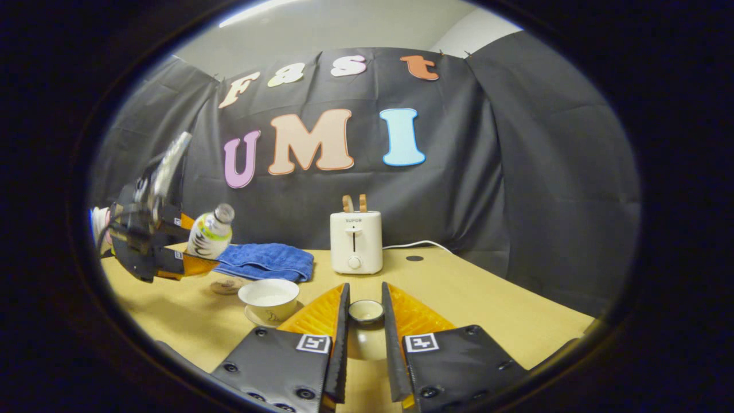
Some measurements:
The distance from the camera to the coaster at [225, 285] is 289mm.
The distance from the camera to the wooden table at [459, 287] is 346mm.
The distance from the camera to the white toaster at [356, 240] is 468mm.
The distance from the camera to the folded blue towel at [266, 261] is 425mm.
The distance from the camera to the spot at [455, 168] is 742mm.
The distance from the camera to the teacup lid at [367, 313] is 115mm.
